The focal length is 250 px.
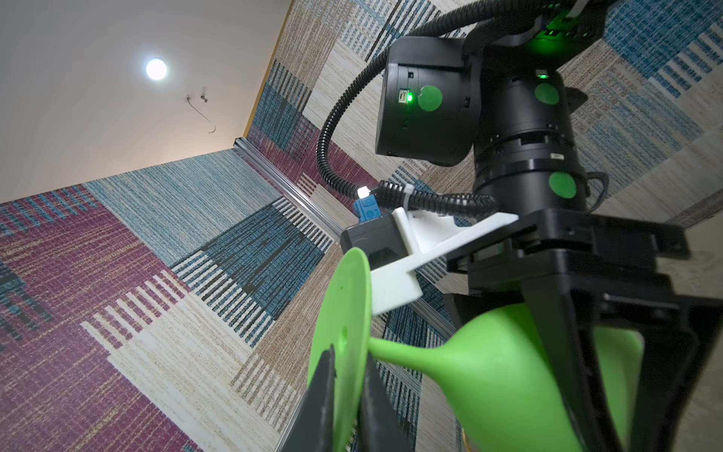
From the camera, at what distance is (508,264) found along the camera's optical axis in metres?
0.126

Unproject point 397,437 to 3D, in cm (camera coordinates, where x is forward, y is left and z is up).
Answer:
(6.1, -1.2, -4.9)

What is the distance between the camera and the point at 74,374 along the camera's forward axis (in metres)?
0.329

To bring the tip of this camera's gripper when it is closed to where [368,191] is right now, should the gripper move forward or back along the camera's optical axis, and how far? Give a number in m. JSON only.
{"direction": "forward", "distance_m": 0.064}

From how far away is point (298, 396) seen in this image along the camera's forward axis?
0.479 meters

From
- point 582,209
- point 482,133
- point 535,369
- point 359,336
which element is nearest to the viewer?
point 359,336

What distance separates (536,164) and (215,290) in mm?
537

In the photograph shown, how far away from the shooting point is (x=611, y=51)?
0.468 meters

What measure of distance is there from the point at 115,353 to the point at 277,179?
0.554 metres

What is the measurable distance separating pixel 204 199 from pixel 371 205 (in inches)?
23.39

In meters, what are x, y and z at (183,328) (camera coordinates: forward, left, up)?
(0.431, 0.279, -0.175)

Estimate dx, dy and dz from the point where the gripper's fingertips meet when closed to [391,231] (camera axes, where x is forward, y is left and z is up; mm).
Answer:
(45, -25, 44)

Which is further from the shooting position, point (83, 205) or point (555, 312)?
point (83, 205)

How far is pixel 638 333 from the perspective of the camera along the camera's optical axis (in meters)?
0.113

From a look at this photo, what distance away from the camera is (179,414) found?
14.46 inches

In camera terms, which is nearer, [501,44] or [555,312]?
[555,312]

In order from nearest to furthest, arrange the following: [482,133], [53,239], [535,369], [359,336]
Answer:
[359,336]
[535,369]
[482,133]
[53,239]

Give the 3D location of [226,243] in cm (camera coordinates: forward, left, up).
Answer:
(57.9, 27.6, -5.3)

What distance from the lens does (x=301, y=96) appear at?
2.299ft

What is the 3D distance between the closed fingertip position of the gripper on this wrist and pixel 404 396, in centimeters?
64.6

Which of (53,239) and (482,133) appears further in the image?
(53,239)

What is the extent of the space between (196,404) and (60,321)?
8.46 inches

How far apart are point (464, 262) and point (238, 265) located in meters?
0.511

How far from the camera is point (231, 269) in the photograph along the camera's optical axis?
549mm

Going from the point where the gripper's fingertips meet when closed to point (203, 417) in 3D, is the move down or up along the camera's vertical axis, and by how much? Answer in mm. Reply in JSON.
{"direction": "down", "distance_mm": 230}

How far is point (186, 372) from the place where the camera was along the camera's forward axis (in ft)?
1.312

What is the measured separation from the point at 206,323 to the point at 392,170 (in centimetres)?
53.9
